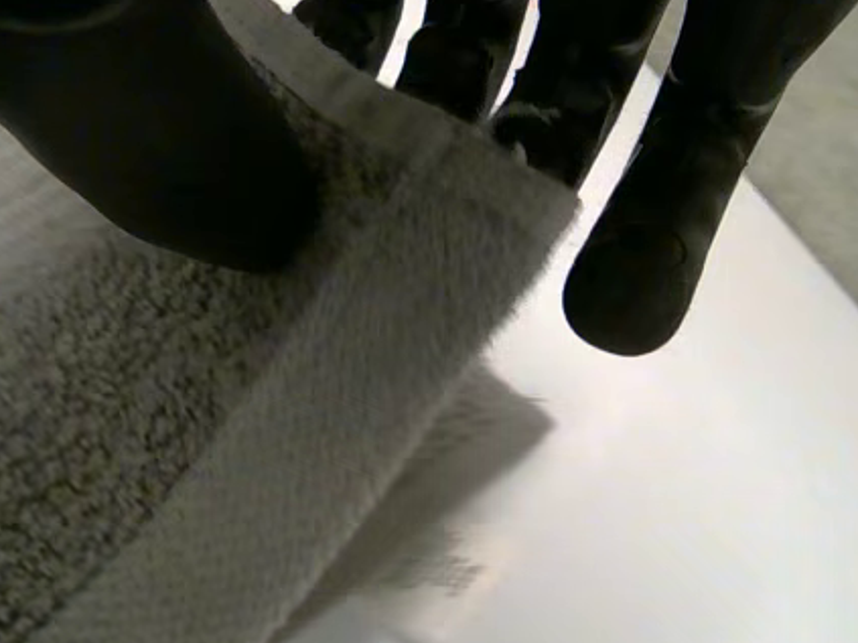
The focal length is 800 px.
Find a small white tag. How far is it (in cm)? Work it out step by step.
Pixel: (445, 573)
Endpoints: (406, 546), (473, 613)
Size in pixels = sqrt((473 - 406)**2 + (613 - 546)**2) = 95 px
Physical size ~ 2.5 cm
Depth = focal length * physical size / size in pixels = 800 * 2.5 / 95 = 21.1 cm
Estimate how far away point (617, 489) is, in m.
0.269
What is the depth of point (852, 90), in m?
0.506
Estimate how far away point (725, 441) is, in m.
0.325
